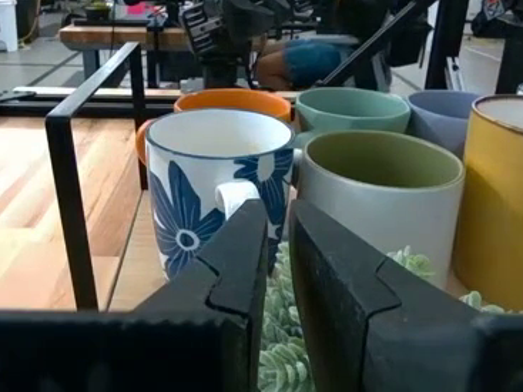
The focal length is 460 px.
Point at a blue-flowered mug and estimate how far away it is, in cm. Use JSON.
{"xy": [197, 196], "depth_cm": 23.6}
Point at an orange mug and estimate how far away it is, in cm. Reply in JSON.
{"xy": [231, 96], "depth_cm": 39.0}
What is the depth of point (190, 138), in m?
0.288
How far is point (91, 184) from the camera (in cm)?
53.2
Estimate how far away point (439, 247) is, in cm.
24.8
